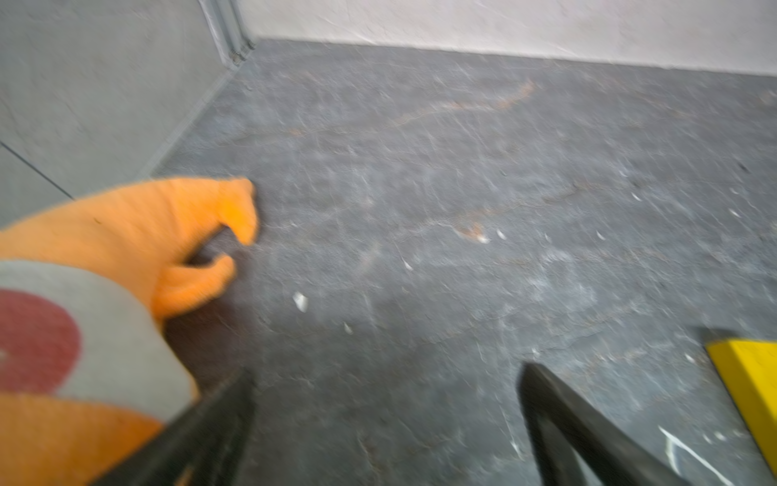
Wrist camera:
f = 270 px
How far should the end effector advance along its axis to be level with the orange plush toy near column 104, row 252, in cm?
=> 4.1
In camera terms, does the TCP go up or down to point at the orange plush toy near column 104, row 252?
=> up
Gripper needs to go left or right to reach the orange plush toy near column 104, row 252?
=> left
